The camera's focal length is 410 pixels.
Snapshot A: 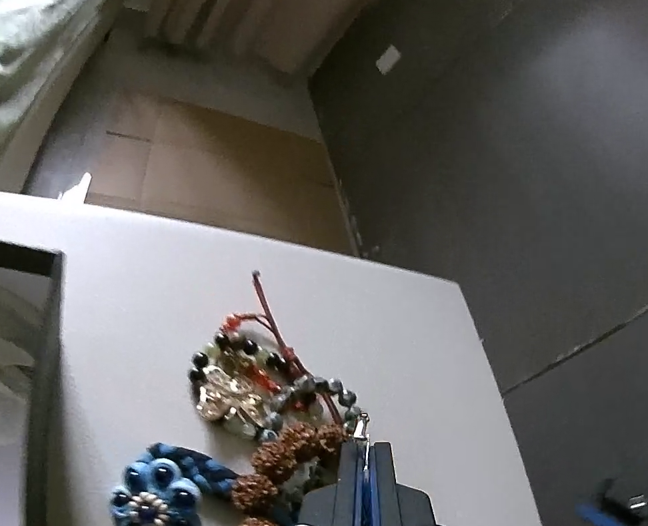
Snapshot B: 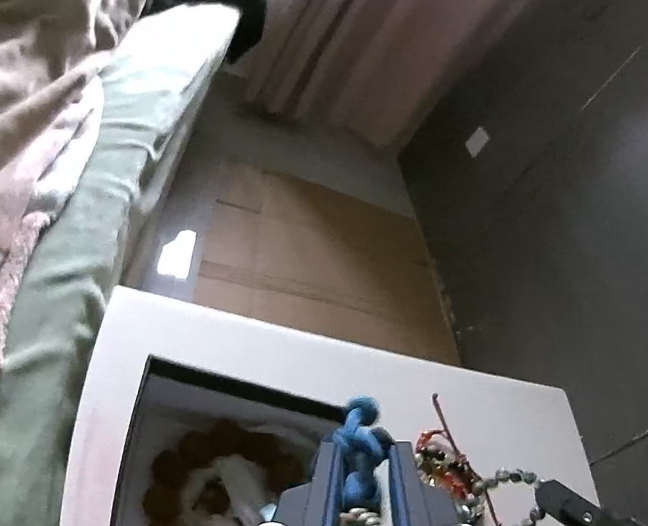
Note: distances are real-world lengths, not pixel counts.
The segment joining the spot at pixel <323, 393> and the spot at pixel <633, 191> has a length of 80.3 centimetres.
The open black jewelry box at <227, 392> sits 17.5 centimetres from the camera.
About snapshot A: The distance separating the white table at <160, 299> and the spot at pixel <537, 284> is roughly 61.9 centimetres.
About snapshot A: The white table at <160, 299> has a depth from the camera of 19.9 centimetres.
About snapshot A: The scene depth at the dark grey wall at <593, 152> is 58.1 centimetres.
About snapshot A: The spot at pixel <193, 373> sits 17.8 centimetres from the camera.
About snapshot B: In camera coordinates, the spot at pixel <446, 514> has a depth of 7.7 centimetres.
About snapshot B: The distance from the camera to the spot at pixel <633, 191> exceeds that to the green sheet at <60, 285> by 44.0 centimetres.
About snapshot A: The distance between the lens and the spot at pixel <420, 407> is 24.4 centimetres.
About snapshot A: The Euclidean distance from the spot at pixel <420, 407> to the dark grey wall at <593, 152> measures 59.7 centimetres.
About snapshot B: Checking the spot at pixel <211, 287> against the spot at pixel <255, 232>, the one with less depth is the spot at pixel <211, 287>.
